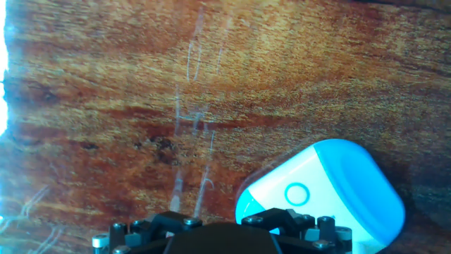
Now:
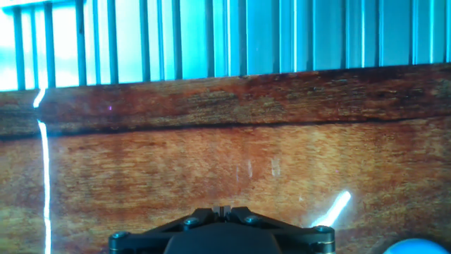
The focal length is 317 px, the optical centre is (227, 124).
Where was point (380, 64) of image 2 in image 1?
out of view
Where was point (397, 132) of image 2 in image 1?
[361, 16]
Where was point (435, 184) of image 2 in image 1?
[384, 87]
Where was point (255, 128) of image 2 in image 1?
out of view
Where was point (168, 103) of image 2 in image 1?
out of view
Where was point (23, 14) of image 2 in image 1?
out of view
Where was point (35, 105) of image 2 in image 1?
out of view
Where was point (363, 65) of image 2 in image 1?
out of view
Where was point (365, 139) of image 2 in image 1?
[322, 16]
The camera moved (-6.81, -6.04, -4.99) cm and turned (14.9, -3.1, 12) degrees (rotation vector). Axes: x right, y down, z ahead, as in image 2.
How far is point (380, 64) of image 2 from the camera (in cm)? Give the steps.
In image 1: out of view, so can't triangulate
Estimated depth ≈ 37.9 cm
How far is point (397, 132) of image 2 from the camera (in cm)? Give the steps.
In image 1: (361, 16)
Lens distortion: small
Corrected for the turn = (361, 16) rotated by (-14.9, 3.1, -12) degrees = (356, 75)
Parallax in y = 75 - 132 = -57 px
Pixels from centre = 75 - 124 = -49 px
Depth = (focal length × move down - pixels from centre × move ahead) / parallax = (317 × (-6.04) - (-49) × (-4.99)) / (-57) = (-1914.68 - 244.51) / (-57) = -2159.19 / (-57) = 37.9 cm
